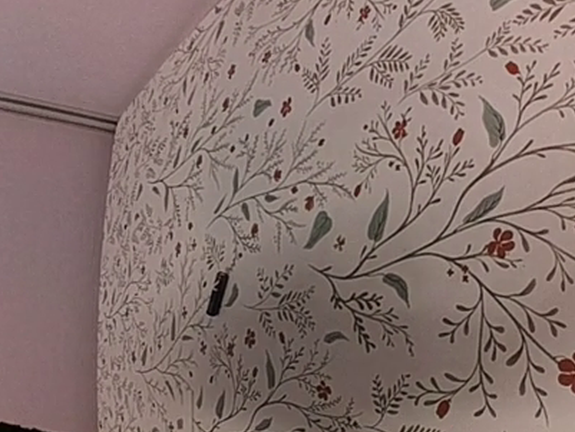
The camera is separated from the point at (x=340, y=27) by 37.5 cm.
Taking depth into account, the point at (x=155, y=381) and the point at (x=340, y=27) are 46.2 cm apart.
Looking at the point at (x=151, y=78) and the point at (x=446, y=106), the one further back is the point at (x=151, y=78).
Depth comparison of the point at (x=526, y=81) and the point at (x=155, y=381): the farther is the point at (x=155, y=381).
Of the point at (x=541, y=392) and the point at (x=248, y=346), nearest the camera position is the point at (x=541, y=392).
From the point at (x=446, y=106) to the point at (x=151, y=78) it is 64.5 cm.
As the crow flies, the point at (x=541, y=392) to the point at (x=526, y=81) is 15.9 cm.
